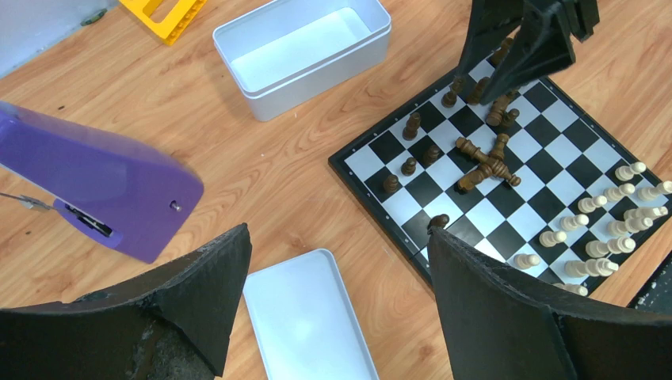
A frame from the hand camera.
From the camera's viewpoint, the closer of the spot at pixel column 481, row 101 and the spot at pixel column 55, row 248 is the spot at pixel column 481, row 101.
Looking through the camera, the spot at pixel column 25, row 118 is about 216 millimeters away.
Of the spot at pixel column 491, row 62 and the spot at pixel column 144, row 155, the one with the larger depth is the spot at pixel column 491, row 62.
From where the picture was taken, the spot at pixel column 283, row 335 is about 349 millimeters away.
The real-world distance between the spot at pixel column 491, row 62 and the spot at pixel column 40, row 336 is approximately 478 millimeters.
The spot at pixel column 40, row 336 is at a depth of 46 millimeters.
The 3D distance between the spot at pixel column 55, row 248 and the spot at pixel column 25, row 118 comes to 224 millimeters.
